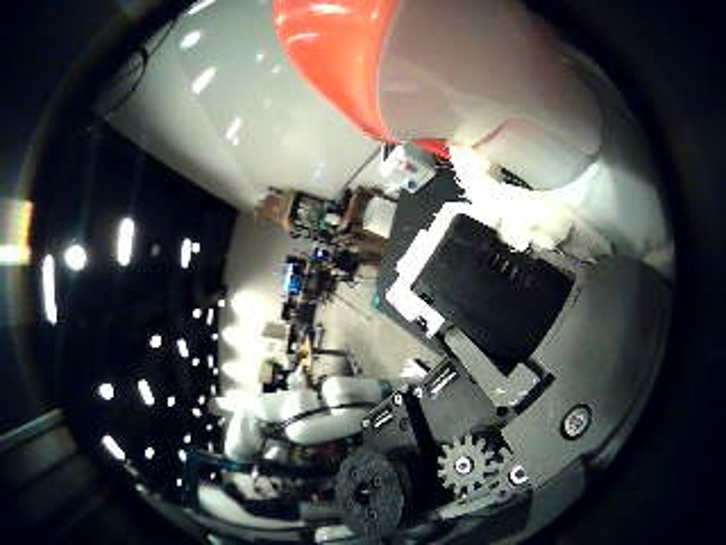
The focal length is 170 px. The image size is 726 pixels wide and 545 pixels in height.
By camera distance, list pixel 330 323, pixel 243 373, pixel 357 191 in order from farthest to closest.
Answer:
pixel 243 373, pixel 330 323, pixel 357 191

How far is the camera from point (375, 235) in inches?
61.90

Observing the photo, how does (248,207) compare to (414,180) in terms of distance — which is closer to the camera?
(414,180)

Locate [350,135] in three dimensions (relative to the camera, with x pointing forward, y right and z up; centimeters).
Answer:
(88.2, -6.2, 82.6)

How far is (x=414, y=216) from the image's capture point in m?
0.692

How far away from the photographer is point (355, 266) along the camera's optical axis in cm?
323.7

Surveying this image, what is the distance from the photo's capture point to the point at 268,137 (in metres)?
0.999

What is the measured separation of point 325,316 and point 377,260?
9.961 ft

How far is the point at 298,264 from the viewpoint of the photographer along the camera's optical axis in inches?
198.71

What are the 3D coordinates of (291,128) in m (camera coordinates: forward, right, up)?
(0.884, -0.461, 0.943)

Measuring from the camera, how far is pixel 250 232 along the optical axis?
18.130 ft

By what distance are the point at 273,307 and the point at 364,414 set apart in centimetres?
620.1

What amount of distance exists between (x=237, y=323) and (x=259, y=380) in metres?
2.211

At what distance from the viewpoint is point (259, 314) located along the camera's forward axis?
18.027 ft

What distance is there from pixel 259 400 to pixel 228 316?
22.701ft

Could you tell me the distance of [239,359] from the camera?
5147 millimetres

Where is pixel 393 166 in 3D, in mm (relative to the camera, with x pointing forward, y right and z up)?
(607, 130, 404)

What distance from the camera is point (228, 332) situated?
5154 mm

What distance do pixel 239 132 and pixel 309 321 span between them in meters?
5.272

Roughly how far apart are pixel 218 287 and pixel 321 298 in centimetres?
405.1

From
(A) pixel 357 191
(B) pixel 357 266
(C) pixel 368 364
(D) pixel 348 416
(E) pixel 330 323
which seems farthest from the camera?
(E) pixel 330 323

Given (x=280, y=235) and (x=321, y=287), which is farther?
(x=280, y=235)
